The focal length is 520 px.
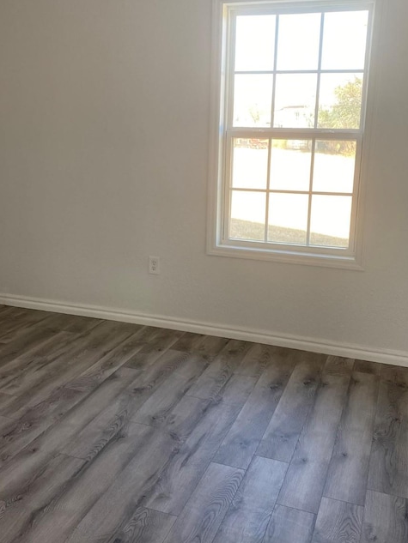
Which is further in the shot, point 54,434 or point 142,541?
point 54,434

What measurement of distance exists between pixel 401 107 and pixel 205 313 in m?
1.82

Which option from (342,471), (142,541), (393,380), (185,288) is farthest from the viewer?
(185,288)

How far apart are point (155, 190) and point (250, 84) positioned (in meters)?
0.95

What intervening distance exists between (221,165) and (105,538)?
2326mm

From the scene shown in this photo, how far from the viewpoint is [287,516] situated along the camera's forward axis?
2.00 meters

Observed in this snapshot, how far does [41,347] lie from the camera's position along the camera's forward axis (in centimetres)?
339

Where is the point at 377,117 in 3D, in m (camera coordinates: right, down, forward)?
(1.02, -0.91, 3.01)

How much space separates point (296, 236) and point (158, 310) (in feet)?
3.71

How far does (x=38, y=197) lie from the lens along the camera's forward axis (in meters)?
3.93

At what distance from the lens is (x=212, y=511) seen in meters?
2.01

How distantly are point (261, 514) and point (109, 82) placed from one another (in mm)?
2821

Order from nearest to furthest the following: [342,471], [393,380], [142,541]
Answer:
[142,541]
[342,471]
[393,380]

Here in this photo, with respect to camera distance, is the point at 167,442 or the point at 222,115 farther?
the point at 222,115

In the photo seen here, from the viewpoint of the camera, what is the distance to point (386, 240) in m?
3.15

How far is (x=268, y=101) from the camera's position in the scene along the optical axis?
3.30 meters

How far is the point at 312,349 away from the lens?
344 centimetres

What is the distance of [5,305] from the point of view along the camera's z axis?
4.20 metres

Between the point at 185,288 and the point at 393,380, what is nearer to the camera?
the point at 393,380

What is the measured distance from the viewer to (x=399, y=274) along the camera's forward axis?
10.4 feet

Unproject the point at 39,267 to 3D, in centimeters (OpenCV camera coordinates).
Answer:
(-130, -4, 406)

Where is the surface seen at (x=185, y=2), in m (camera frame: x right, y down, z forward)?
(-0.11, -1.73, 3.22)

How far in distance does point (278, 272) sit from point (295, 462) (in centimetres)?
138
